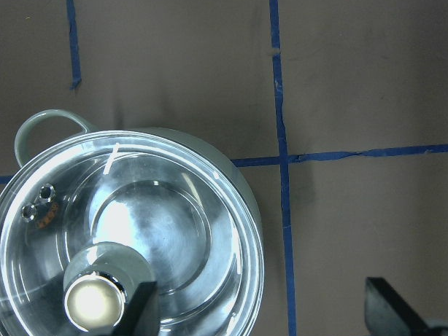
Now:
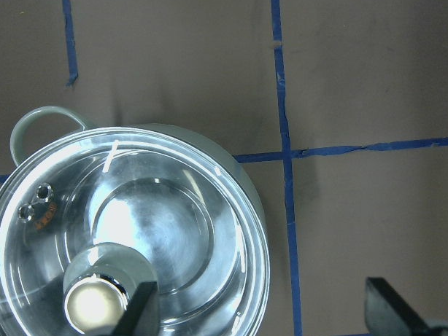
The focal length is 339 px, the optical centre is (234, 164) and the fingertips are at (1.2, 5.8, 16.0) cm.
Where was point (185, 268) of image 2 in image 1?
[183, 269]
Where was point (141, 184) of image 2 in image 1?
[140, 186]
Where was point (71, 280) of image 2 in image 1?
[71, 278]
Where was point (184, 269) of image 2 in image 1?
[181, 270]
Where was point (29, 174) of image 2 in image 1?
[32, 175]
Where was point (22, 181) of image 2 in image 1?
[25, 182]
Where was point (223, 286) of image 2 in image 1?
[219, 287]
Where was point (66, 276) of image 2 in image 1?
[66, 274]
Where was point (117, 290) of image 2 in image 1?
[115, 288]
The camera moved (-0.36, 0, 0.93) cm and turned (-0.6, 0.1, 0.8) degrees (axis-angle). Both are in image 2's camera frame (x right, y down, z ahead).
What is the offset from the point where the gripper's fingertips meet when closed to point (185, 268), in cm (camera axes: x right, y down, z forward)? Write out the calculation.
Same point in image 1: (183, 269)
Lens distortion: small
With the camera's turn undone = (183, 269) rotated by (0.6, -0.1, -0.8) degrees = (184, 266)
Shift in y = 266 - 268 = -2 px, too small to triangulate
Depth ≈ 37.5 cm
Right of the camera = (x - centre x) × depth / focal length = (185 - 234) × 37.5 / 339 = -5.4 cm
Down from the camera = (y - centre y) × depth / focal length = (268 - 164) × 37.5 / 339 = 11.5 cm
From the fingertips = (right, down, depth) - fingertips = (-5.4, 11.5, 37.5) - (1.2, 5.8, 16.0) = (-6.6, 5.7, 21.5) cm
Is that point where the fingertips would close? no
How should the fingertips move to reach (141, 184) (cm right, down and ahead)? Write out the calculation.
Same point in image 1: (140, 186)
Lens distortion: small
With the camera's turn undone = (140, 186) rotated by (0.6, -0.1, -0.8) degrees = (140, 184)
Shift in x = 140 - 141 = -1 px, too small to triangulate
Depth ≈ 36.6 cm
Right of the camera = (x - centre x) × depth / focal length = (141 - 234) × 36.6 / 339 = -10.0 cm
Down from the camera = (y - centre y) × depth / focal length = (184 - 164) × 36.6 / 339 = 2.2 cm
From the fingertips = (right, down, depth) - fingertips = (-10.0, 2.2, 36.6) - (1.2, 5.8, 16.0) = (-11.2, -3.6, 20.6) cm
Is that point where the fingertips would close? no
